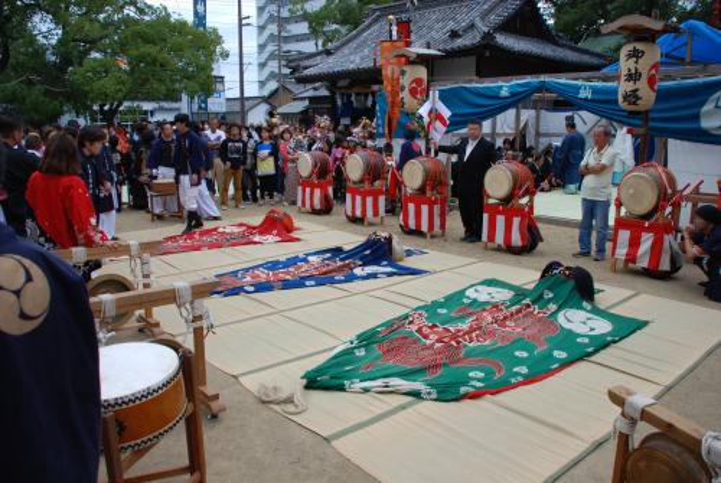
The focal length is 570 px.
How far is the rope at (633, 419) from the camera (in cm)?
176.5
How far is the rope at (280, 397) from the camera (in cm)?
310.0
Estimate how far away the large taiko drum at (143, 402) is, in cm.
195.0
